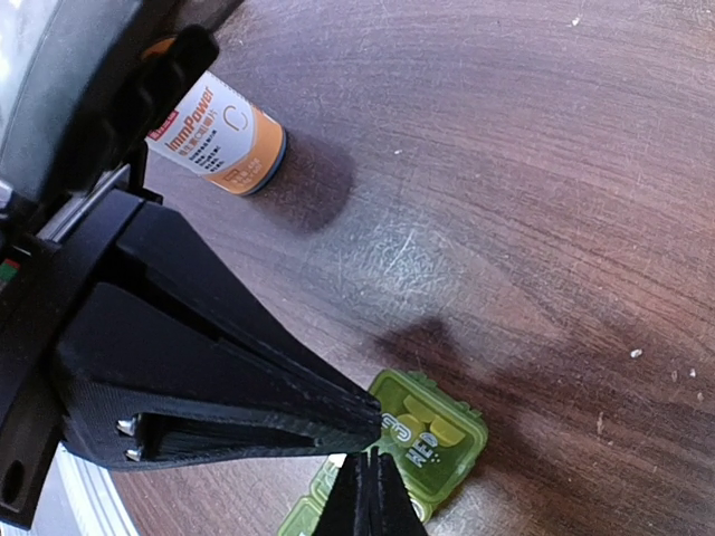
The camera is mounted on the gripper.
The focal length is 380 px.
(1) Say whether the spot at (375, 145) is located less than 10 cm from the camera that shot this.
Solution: No.
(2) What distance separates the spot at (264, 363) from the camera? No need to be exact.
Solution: Somewhere near 8 cm.
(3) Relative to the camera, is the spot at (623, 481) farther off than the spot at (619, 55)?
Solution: No.
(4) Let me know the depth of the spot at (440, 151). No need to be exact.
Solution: Approximately 16 cm.
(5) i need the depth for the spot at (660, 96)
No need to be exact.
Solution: It's about 11 cm away.
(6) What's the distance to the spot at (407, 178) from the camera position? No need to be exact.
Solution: It's roughly 16 cm from the lens.
